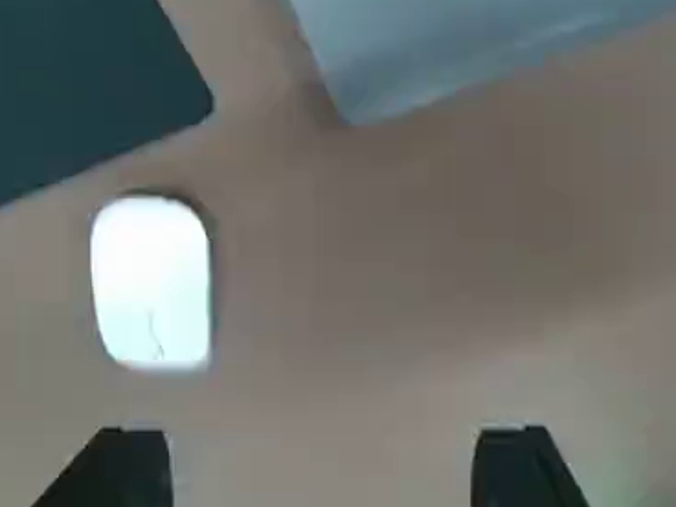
- Let me know whether the mouse at column 153, row 283 is farther from the camera than 60 cm.
- No.
- Where along the depth axis is the spot at pixel column 201, row 26, counting from the camera? In centimetres, please.
- 31.1 cm.
- I want to know how far the spot at pixel column 270, row 11 is from the camera. In centimetres, please.
- 30.7 cm.
